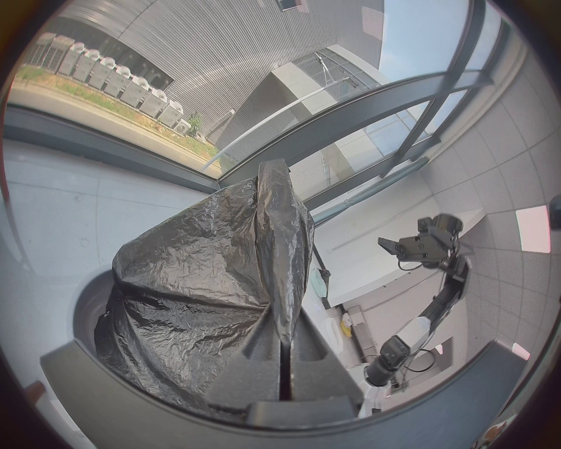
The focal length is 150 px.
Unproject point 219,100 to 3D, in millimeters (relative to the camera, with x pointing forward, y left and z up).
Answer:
(441, 229, 464)

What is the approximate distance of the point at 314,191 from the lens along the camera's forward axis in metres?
2.090

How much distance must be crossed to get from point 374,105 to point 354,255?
2678 millimetres

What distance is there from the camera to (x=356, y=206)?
113.80 inches

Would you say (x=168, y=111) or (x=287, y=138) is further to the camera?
(x=287, y=138)

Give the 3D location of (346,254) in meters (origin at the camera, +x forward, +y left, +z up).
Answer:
(2.848, -1.305, -0.599)

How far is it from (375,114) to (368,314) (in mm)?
3529

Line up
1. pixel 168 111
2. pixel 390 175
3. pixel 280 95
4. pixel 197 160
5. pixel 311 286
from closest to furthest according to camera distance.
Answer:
pixel 168 111
pixel 280 95
pixel 197 160
pixel 311 286
pixel 390 175

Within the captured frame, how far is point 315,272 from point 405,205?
239.8 centimetres

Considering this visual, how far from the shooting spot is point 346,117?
0.667 m

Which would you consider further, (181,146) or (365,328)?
(365,328)

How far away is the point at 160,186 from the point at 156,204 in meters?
0.097

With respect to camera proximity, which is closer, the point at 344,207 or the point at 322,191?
the point at 322,191

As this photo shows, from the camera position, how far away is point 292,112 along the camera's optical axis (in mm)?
654

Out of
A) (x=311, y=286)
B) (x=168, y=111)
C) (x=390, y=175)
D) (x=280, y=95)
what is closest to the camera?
(x=168, y=111)

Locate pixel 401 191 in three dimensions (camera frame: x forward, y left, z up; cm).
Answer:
(262.3, -252.1, 69.1)

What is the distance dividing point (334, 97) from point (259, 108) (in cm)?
42.3

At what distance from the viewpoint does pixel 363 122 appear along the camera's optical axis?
25.47 inches

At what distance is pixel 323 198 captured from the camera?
2133 millimetres

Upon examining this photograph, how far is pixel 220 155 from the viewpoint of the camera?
2.378 feet

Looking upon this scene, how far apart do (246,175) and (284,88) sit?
49.0 centimetres

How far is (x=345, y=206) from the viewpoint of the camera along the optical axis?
2.707 meters

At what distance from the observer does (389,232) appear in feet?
8.578
